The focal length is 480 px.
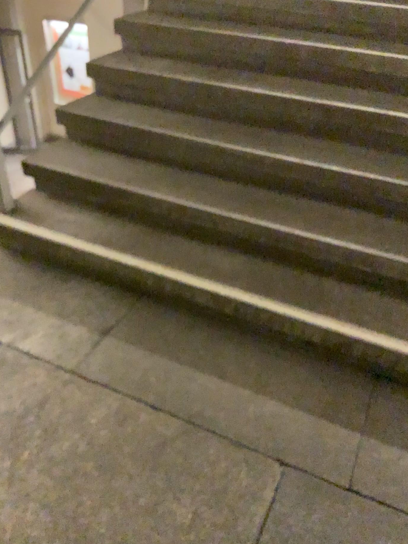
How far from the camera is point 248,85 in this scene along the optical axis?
2297 millimetres

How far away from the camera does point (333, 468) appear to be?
1430 mm

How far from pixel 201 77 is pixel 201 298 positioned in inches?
47.3

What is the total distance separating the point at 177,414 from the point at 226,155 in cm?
115

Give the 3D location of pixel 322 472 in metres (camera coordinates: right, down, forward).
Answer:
(0.35, 0.59, 1.42)

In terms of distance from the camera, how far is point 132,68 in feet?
8.25

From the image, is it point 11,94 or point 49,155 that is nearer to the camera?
point 11,94

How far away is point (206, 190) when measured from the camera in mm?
2124

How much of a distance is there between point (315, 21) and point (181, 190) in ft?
3.92

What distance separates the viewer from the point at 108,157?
2.38m

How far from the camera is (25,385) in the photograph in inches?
64.2

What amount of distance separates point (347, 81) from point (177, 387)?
163 cm

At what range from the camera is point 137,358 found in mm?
1753

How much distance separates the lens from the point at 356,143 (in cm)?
216

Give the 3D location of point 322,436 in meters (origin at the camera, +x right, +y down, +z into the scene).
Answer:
(0.37, 0.51, 1.51)

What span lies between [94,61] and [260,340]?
178cm

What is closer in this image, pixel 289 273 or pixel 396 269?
pixel 396 269

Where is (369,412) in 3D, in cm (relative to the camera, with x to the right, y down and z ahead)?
(54, 46, 160)

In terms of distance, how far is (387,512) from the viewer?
1.34m

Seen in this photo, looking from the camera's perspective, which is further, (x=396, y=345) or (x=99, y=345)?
(x=99, y=345)

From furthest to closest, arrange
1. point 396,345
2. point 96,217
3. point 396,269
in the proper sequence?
point 96,217
point 396,269
point 396,345

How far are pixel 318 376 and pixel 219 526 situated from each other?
634 mm

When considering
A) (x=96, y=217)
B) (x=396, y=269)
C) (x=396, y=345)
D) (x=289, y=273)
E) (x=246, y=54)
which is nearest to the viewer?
(x=396, y=345)
